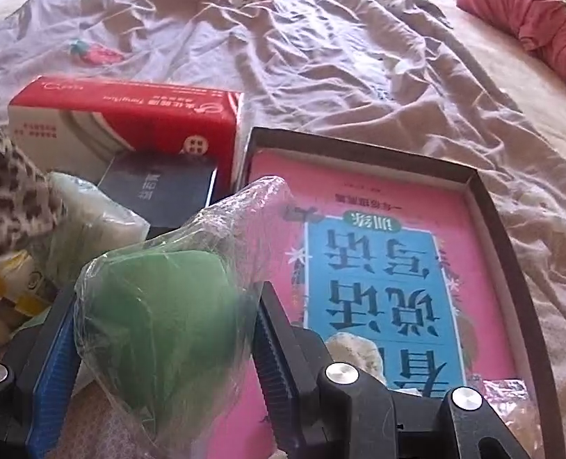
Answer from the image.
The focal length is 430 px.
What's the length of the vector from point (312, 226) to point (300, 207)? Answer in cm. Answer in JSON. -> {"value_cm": 2.2}
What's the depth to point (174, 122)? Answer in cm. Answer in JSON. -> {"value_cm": 27.8}
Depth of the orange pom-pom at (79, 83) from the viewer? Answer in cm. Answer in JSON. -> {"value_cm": null}
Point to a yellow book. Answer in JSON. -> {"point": null}
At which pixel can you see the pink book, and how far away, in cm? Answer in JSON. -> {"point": [374, 281], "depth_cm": 30.3}
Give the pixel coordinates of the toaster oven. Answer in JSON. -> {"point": null}
